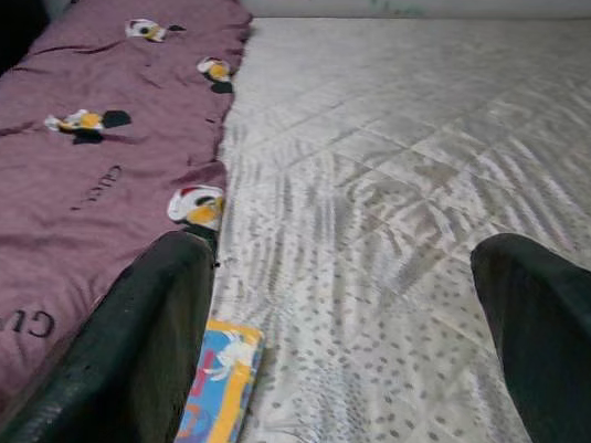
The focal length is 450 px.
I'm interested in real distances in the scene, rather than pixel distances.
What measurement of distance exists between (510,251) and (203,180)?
570 millimetres

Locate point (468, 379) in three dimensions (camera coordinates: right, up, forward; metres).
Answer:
(0.155, -0.142, 0.401)

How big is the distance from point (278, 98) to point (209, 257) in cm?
81.3

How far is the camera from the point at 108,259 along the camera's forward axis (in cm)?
50.0

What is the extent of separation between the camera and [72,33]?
3.398 feet

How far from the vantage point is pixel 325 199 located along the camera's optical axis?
62.0 centimetres

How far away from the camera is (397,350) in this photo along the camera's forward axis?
428mm

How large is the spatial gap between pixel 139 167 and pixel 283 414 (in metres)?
0.413

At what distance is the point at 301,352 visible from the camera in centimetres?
42.9

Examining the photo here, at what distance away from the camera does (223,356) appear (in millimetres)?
404

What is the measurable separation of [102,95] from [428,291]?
2.216ft

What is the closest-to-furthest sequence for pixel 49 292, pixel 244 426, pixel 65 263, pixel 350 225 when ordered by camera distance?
pixel 244 426 → pixel 49 292 → pixel 65 263 → pixel 350 225

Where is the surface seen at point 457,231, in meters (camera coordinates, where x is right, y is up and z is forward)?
(0.204, -0.013, 0.563)

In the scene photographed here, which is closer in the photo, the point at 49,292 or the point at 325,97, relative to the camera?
the point at 49,292

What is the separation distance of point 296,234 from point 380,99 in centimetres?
42.7

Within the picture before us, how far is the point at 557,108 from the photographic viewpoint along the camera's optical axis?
838 mm

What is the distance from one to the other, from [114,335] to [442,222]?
55.9 cm

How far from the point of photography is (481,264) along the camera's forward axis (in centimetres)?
10.1

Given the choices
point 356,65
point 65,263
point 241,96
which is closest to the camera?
point 65,263

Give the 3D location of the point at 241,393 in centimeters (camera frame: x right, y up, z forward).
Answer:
(-4.5, -14.4, 38.1)

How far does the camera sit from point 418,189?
2.089ft

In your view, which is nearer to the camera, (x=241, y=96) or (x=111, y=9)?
(x=241, y=96)

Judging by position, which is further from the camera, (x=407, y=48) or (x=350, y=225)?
(x=407, y=48)
